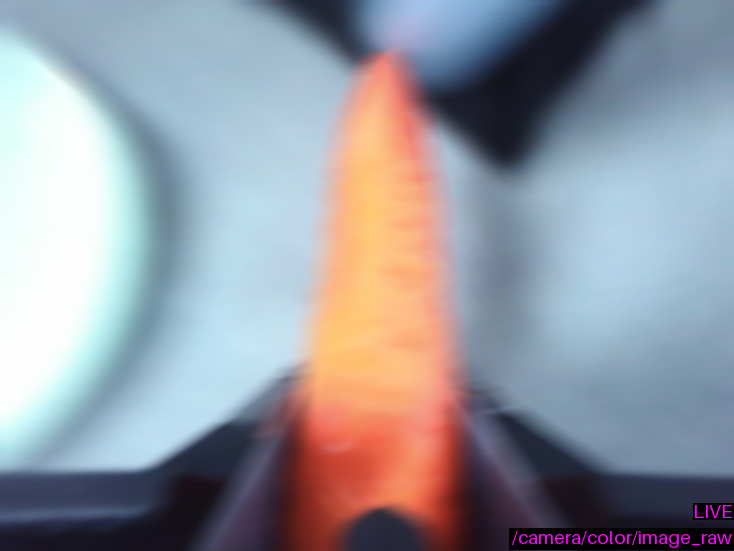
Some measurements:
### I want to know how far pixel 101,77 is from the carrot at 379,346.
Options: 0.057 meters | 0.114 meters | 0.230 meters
0.230 meters

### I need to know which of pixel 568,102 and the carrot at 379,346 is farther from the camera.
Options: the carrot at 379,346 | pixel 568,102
pixel 568,102

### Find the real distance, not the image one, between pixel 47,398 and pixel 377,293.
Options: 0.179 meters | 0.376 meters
0.179 meters

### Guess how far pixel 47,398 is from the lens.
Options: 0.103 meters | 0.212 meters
0.212 meters

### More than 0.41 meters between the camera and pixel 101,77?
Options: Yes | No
No

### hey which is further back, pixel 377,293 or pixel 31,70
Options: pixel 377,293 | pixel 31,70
pixel 31,70

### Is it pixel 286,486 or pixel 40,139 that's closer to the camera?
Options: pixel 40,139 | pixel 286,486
pixel 286,486

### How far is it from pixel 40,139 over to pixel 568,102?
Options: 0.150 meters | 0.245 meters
0.245 meters

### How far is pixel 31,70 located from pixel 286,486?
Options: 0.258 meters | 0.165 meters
0.258 meters

